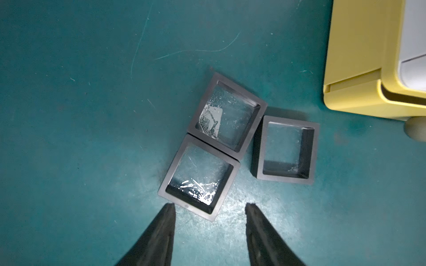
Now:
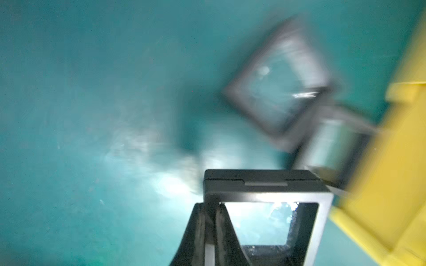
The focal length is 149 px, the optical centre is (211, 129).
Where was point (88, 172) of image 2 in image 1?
[107, 201]
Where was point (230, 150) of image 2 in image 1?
[208, 166]
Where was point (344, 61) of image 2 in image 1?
[278, 82]
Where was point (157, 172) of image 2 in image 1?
[155, 193]
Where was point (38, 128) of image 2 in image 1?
[75, 174]
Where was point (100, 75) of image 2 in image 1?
[111, 132]
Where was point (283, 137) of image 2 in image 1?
[242, 147]
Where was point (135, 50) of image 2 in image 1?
[131, 112]
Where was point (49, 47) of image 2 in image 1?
[81, 122]
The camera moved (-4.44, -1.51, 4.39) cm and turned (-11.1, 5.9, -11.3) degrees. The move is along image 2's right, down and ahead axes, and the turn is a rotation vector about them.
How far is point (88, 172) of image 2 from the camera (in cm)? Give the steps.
Same point in image 1: (107, 201)
Lens distortion: small, but non-square pixels can throw off triangulation
Depth by eye ≈ 12.2 cm
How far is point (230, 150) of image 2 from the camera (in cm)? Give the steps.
Same point in image 1: (208, 166)
Lens distortion: small
Corrected for the turn = (208, 166) rotated by (11.1, -5.9, 11.3) degrees = (189, 134)
Shift in x = 189 − 230 = -41 px
Pixels from centre = 189 − 211 = -22 px
Depth = (focal length × move right − pixels from centre × move ahead) ÷ shift = (149 × (-4.44) − (-22) × 4.39) ÷ (-41) = (-661.56 − (-96.58)) ÷ (-41) = -564.98 ÷ (-41) = 13.8 cm
